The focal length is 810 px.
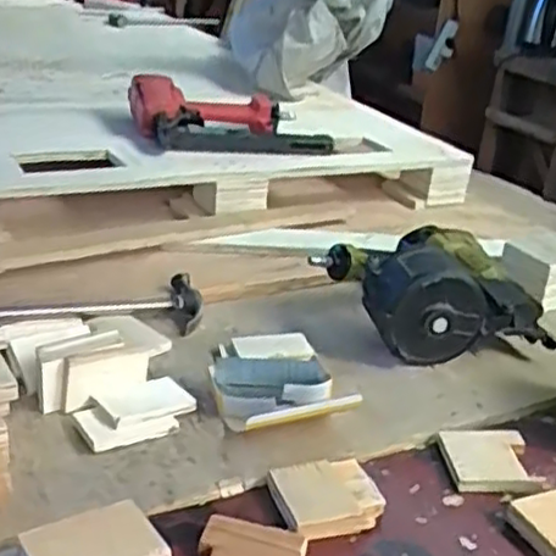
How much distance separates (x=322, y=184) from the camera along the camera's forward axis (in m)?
1.372

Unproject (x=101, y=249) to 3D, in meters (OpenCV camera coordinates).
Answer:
(-0.233, -0.038, 1.068)

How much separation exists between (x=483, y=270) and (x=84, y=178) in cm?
55.0

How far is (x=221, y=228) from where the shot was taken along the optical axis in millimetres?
1177

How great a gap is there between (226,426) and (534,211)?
80.1cm

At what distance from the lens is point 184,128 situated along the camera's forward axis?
4.251 ft

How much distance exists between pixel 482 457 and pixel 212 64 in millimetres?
1250

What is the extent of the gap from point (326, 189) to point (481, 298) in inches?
20.03

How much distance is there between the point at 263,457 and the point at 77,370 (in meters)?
0.205

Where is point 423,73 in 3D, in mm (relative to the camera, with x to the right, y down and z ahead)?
(509, -712, 2834)

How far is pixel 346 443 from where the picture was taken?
0.800 m

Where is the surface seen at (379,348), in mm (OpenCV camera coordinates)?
(125, 86, 984)

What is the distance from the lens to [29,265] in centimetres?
100.4

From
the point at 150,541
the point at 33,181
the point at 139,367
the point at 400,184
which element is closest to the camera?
the point at 150,541

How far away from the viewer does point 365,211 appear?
1305 mm

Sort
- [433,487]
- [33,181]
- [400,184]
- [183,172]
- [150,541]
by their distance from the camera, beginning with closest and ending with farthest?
[150,541]
[433,487]
[33,181]
[183,172]
[400,184]

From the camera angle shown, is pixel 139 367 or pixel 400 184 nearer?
pixel 139 367

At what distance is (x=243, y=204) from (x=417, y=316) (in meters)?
0.444

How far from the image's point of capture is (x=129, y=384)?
0.834 metres

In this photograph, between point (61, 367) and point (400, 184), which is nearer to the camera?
point (61, 367)

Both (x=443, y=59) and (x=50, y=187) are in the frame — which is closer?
(x=50, y=187)

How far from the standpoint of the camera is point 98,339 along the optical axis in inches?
32.59

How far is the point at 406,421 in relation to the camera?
0.850 metres
